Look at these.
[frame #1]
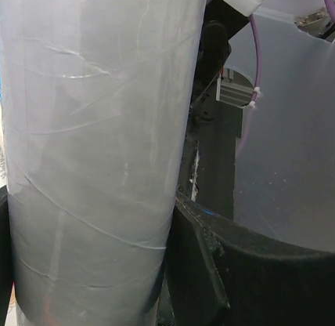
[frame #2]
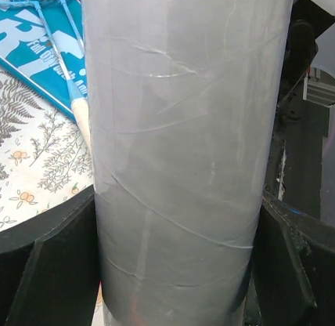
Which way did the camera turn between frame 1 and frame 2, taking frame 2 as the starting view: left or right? Right.
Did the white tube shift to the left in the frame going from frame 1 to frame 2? No.
